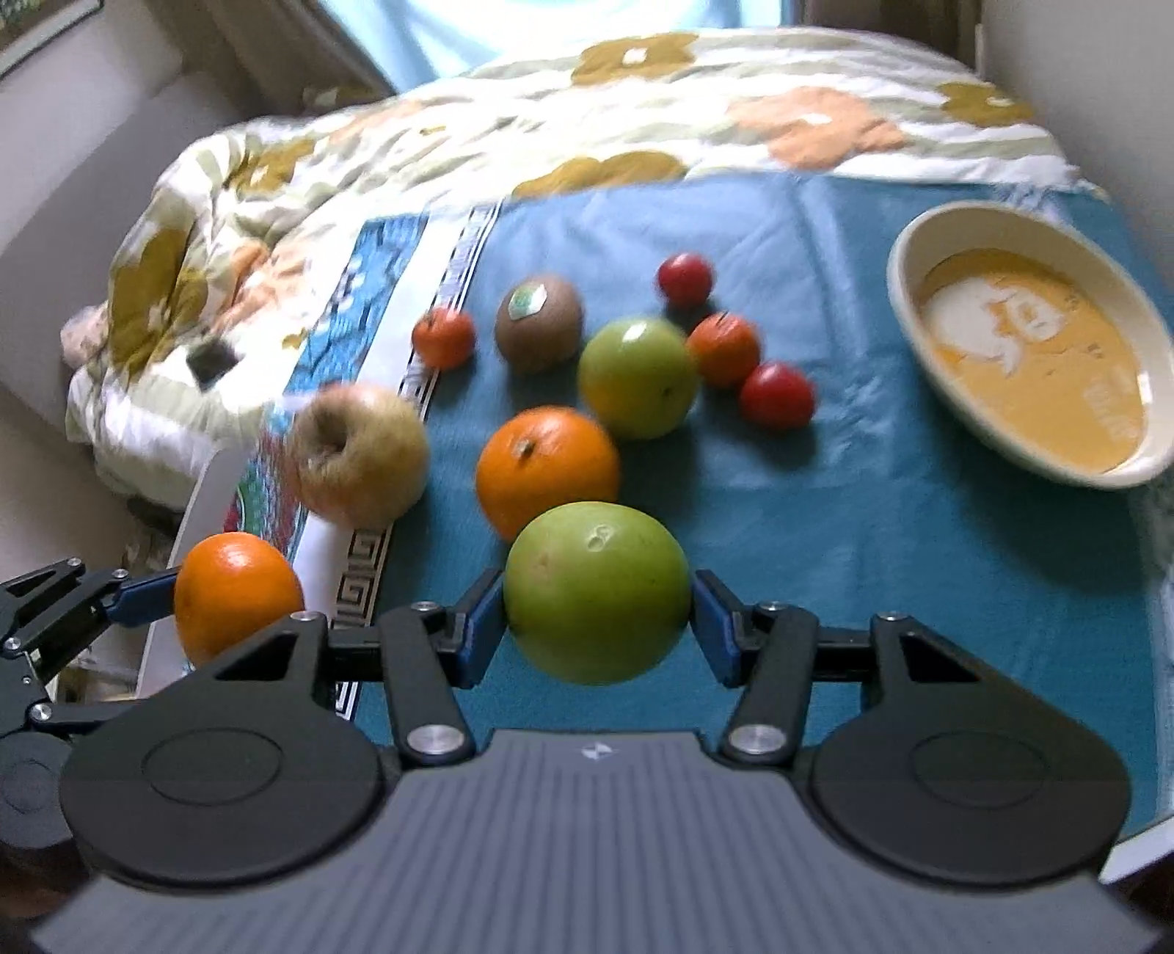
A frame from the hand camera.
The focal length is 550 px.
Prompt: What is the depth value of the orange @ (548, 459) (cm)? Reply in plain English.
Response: The estimated depth of the orange @ (548, 459) from the camera is 21 centimetres.

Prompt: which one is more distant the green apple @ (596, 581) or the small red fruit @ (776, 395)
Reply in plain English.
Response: Of the green apple @ (596, 581) and the small red fruit @ (776, 395), the camera is farther from the small red fruit.

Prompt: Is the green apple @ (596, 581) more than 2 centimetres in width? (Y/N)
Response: Y

